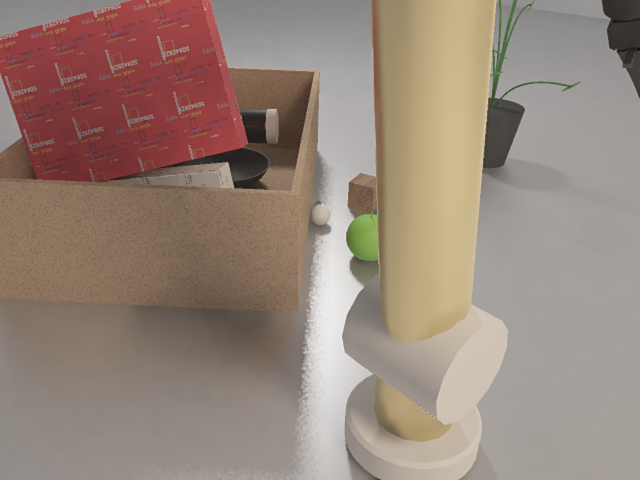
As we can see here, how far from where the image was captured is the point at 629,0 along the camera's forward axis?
0.585 meters

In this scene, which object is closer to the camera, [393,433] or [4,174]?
[393,433]

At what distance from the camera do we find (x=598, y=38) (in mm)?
2559

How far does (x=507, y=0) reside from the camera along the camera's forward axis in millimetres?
3319

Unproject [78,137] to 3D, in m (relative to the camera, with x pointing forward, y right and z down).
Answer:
(0.830, -0.330, -0.140)

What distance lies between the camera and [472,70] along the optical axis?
379mm

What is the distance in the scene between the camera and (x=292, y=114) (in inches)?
50.14

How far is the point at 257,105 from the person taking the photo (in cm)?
126.7

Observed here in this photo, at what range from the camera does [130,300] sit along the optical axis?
2.617 feet

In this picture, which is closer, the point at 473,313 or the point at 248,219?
the point at 473,313

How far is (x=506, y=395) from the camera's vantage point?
26.52 inches

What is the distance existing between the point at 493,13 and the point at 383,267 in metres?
0.207

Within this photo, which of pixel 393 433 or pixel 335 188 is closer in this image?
pixel 393 433

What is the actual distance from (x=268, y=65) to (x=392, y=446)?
161.4 cm

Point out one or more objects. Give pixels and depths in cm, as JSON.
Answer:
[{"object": "block", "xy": [362, 193], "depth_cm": 105.0}]

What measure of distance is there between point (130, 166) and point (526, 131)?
100.2 centimetres

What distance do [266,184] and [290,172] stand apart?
0.243 ft

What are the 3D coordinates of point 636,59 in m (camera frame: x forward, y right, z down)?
(0.639, 0.333, -0.190)
